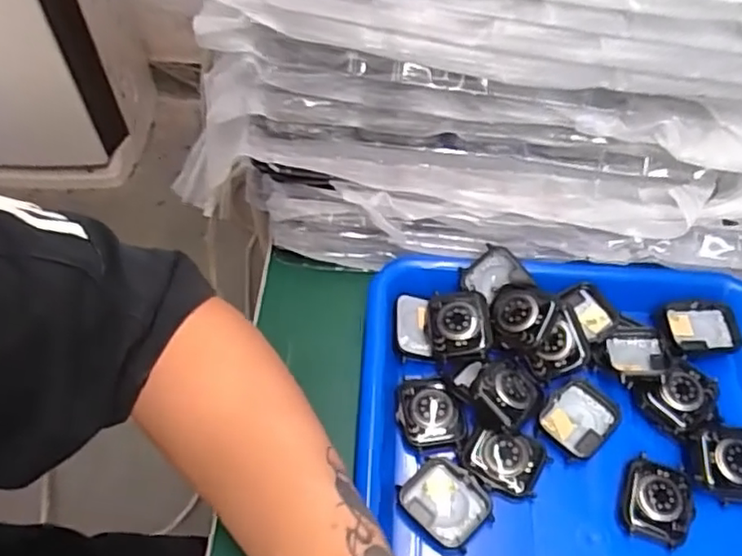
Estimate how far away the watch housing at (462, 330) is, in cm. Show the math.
Opposite edges: (458, 292), (458, 358)
Physical size ≈ 3.9 cm
Size in the image = 358 - 292 = 66 px
Focal length ≈ 640 px
Depth = focal length * physical size / size in the image = 640 * 3.9 / 66 = 37.8 cm
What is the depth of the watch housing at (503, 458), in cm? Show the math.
Opposite edges: (463, 446), (539, 474)
Physical size ≈ 4.5 cm
Size in the image = sqrt((539 - 463)^2 + (474 - 446)^2) = 81 px
Depth = focal length * physical size / size in the image = 640 * 4.5 / 81 = 35.6 cm
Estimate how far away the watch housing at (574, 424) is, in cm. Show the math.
Opposite edges: (550, 396), (605, 440)
Physical size ≈ 4.1 cm
Size in the image = sqrt((605 - 550)^2 + (440 - 396)^2) = 70 px
Depth = focal length * physical size / size in the image = 640 * 4.1 / 70 = 37.5 cm
